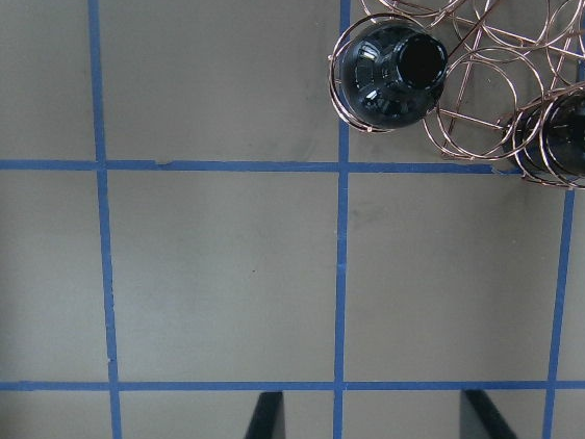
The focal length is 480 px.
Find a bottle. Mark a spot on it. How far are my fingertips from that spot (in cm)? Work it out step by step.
Where the fingertips would meet: pixel (370, 411), depth ≈ 16.0 cm
Bottle: pixel (393, 65), depth ≈ 24.0 cm
Forward = object depth - fingertip depth = 24.0 - 16.0 = 8.0 cm
Right of the fingertips ≈ 1.7 cm
Down from the fingertips ≈ -14.3 cm
Straight-line distance = √(forward² + right² + down²) = √(8.0² + 1.7² + (-14.3)²) = 16.5 cm
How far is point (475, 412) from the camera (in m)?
0.136
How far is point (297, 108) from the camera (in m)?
0.484
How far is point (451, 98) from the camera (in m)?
0.487
